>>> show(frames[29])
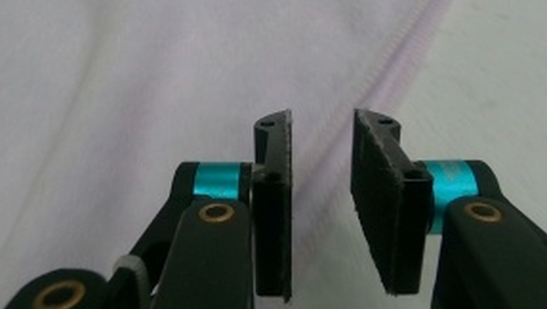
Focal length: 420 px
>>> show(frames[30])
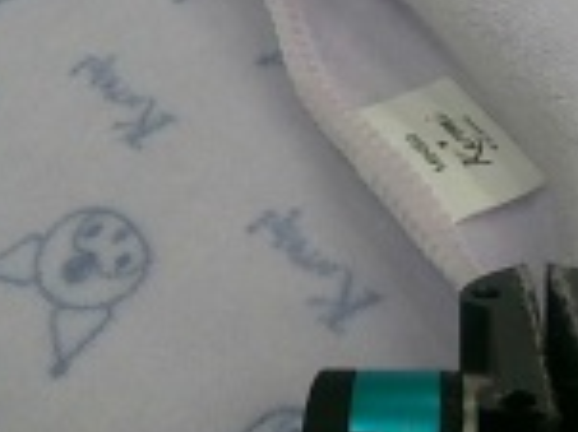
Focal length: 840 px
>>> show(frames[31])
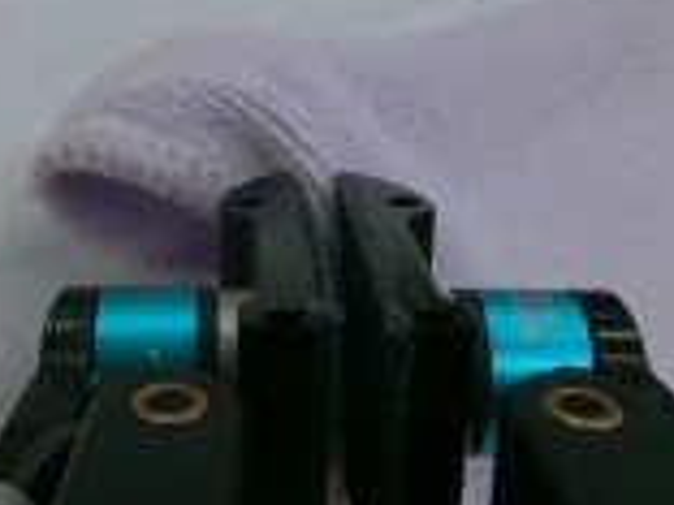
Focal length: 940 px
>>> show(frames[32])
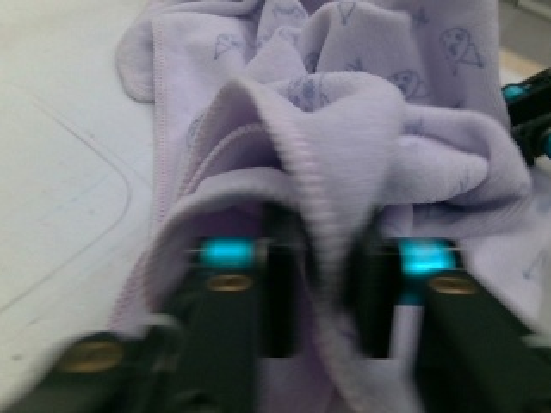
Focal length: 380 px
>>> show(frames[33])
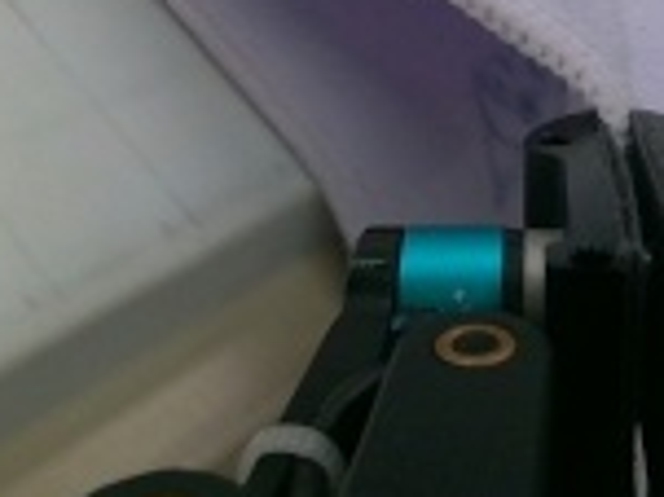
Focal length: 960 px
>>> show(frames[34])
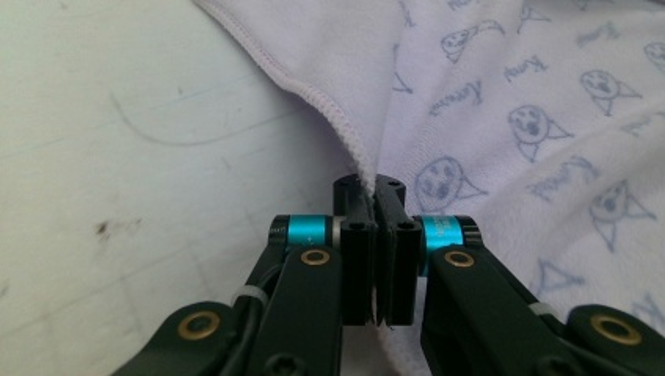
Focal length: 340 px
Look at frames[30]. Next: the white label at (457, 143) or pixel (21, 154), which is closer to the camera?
The white label at (457, 143).
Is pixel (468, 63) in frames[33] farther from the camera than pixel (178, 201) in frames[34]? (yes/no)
Yes.
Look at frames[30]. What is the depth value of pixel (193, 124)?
0.160 m.
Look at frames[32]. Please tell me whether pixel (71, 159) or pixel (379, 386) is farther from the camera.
Pixel (71, 159).
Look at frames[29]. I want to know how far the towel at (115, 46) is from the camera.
0.176 m.
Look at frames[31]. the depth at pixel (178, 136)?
0.109 m.
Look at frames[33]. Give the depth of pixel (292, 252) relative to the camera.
0.142 m.
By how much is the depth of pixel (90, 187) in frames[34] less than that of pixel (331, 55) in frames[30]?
0.052 m.
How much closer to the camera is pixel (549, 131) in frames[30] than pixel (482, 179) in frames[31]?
0.032 m.
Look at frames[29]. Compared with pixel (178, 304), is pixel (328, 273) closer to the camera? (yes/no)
No.
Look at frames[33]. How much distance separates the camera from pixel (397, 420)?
0.064 m.
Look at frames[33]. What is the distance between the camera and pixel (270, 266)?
0.143 m.
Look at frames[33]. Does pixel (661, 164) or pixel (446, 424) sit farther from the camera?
Pixel (661, 164).
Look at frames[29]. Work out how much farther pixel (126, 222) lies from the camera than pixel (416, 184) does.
0.061 m.
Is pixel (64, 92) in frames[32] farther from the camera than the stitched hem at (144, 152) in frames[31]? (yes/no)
Yes.
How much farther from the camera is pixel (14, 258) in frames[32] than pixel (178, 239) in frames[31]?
0.021 m.
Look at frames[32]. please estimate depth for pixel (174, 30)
0.231 m.
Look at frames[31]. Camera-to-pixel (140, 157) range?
0.106 m.
